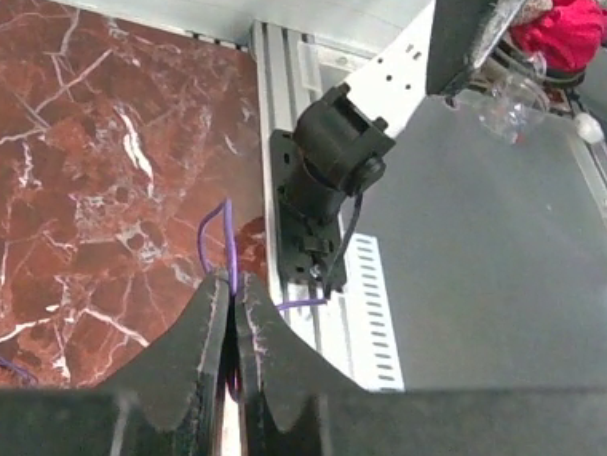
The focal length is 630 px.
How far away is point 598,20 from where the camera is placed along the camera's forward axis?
3.038 feet

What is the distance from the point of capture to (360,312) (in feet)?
2.025

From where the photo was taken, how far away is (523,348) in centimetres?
68.3

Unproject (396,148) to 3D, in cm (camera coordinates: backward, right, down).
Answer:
(-79.0, 11.4, -9.9)

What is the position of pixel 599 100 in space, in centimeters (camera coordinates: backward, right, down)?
(-162.8, 73.4, -32.0)

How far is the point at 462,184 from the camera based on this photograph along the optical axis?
80.2 centimetres

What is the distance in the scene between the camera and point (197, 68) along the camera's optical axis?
73.4 cm

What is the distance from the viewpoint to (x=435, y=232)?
729 mm

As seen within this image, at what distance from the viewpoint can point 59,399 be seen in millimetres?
34

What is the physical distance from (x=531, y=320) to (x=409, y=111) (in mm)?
297

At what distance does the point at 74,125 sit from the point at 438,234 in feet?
1.366

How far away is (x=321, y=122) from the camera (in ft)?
1.901

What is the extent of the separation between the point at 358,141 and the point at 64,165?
27.7 centimetres

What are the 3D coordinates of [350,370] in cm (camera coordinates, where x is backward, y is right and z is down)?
(-57.6, 4.1, 12.8)

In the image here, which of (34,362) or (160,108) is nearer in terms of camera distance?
(34,362)

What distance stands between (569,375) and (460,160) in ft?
0.944

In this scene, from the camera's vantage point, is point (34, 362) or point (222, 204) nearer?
point (34, 362)

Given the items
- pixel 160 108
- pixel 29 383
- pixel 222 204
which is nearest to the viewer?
pixel 29 383

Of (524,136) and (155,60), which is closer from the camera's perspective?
(155,60)

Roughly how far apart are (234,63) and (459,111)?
33.1cm

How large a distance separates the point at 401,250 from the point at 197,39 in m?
0.358

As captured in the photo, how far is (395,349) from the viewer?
61.0 centimetres

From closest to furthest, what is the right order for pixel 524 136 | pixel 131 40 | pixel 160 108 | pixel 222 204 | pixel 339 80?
pixel 222 204 < pixel 160 108 < pixel 131 40 < pixel 339 80 < pixel 524 136
